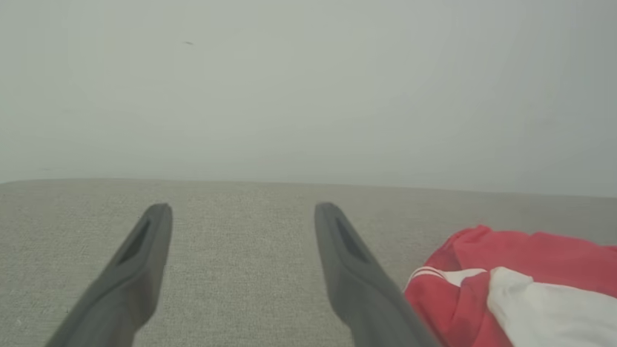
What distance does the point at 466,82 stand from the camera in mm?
654

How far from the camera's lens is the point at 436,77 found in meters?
0.640

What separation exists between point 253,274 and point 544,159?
0.668 meters

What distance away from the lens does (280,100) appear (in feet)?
1.998

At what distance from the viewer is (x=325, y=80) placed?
608mm

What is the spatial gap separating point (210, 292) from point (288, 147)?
0.393 meters

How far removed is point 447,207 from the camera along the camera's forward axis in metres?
0.477

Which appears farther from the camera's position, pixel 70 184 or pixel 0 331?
pixel 70 184

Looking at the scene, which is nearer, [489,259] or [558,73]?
[489,259]

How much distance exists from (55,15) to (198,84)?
0.234 m

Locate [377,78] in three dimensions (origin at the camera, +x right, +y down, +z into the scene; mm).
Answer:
(109, -155, 623)

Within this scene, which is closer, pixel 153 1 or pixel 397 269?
pixel 397 269

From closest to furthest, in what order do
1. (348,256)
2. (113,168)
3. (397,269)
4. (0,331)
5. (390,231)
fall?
(348,256) → (0,331) → (397,269) → (390,231) → (113,168)

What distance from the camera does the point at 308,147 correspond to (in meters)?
0.652

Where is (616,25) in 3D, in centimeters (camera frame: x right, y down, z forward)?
(51.0, -24.6, 65.9)

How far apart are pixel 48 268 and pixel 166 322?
0.416 ft

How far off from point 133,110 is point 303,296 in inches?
17.72

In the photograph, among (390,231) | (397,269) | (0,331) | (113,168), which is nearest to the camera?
(0,331)

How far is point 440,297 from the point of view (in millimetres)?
242

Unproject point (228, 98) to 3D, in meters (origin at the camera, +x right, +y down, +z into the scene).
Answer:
(-0.133, -0.124, 0.593)

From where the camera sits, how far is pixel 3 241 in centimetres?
30.5

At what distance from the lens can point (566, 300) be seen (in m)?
0.226

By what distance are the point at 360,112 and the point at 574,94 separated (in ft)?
1.264
